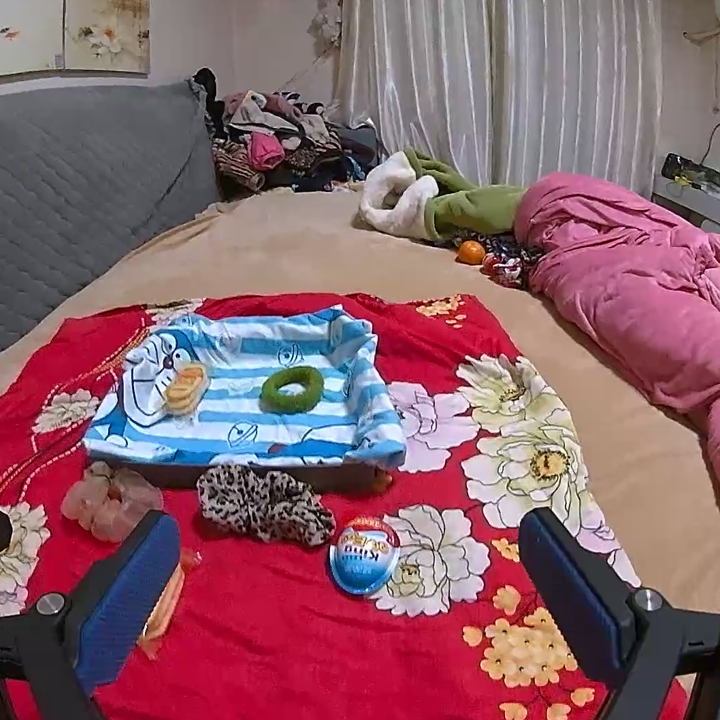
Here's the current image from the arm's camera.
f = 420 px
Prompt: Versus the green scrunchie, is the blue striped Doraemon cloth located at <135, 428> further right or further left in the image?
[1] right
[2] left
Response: 2

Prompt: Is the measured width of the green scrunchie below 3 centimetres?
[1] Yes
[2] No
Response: 2

